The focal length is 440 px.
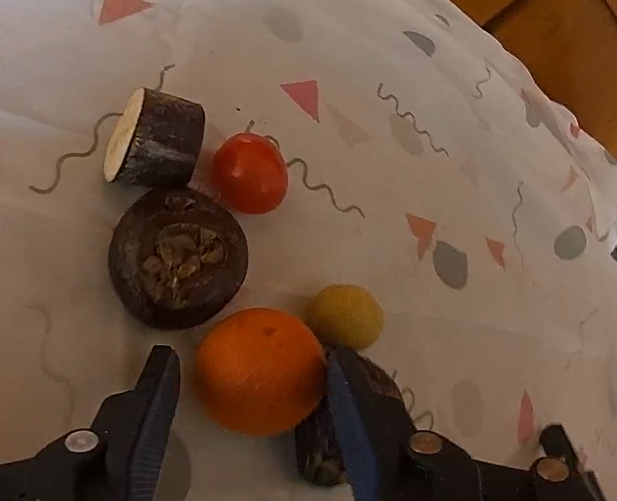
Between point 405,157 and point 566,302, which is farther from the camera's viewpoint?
point 566,302

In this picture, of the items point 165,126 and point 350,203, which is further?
point 350,203

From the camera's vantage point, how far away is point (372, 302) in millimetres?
166

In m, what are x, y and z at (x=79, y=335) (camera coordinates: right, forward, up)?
(-0.066, 0.114, -0.025)

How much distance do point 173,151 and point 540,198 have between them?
282mm

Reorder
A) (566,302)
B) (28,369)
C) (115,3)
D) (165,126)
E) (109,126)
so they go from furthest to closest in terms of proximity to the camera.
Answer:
(566,302)
(115,3)
(109,126)
(165,126)
(28,369)

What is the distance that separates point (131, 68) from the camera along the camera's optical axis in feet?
0.526

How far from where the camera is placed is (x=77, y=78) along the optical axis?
0.469 ft

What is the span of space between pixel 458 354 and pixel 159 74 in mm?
197

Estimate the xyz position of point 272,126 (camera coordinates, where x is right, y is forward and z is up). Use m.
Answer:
(-0.016, 0.198, 0.058)

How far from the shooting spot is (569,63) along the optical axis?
0.439 meters

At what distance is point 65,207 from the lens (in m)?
0.124

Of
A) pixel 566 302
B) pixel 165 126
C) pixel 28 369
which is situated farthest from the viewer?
pixel 566 302

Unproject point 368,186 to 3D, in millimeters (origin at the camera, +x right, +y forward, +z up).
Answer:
(31, 222, 32)

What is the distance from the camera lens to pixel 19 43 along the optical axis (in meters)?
0.130

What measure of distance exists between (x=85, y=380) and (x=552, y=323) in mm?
315

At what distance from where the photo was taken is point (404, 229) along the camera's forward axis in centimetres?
22.5

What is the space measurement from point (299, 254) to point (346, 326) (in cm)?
3.8

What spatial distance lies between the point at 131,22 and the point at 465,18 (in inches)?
13.83

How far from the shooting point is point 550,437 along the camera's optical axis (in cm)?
23.9

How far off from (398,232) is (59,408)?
0.174 m

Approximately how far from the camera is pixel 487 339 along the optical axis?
0.778 feet

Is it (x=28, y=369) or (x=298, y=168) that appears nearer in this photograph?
(x=28, y=369)
